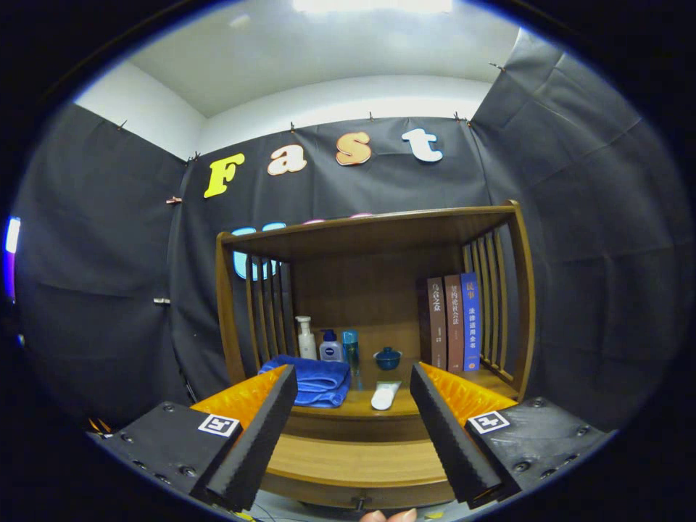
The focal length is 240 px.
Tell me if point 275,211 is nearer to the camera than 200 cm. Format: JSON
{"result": true}

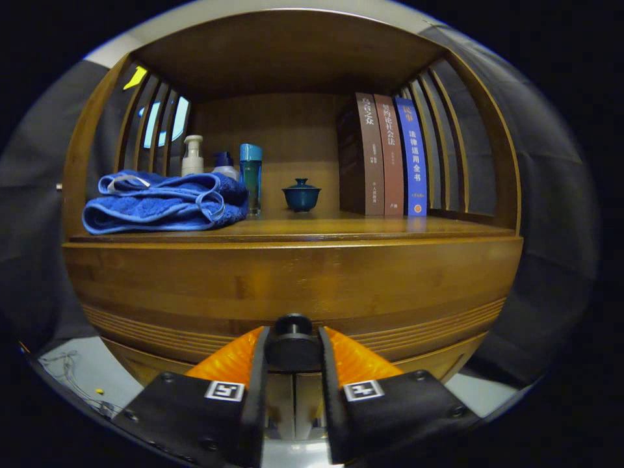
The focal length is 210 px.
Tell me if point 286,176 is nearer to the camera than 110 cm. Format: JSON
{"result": true}

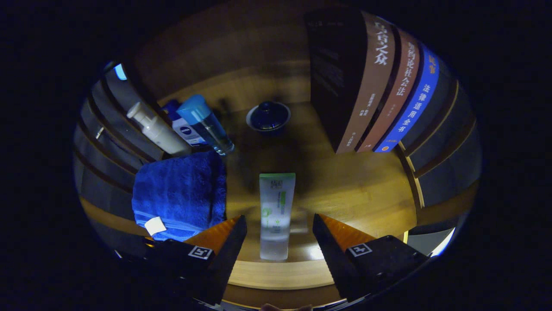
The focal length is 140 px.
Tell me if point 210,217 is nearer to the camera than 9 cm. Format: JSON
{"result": false}

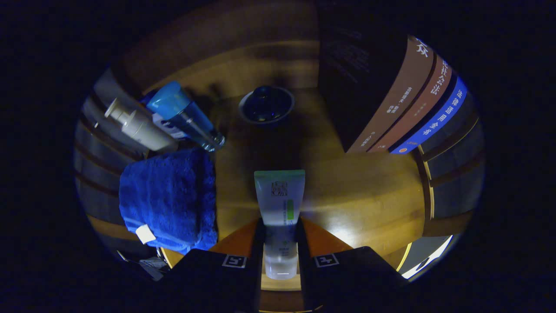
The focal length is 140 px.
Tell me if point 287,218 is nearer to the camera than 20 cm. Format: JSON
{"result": true}

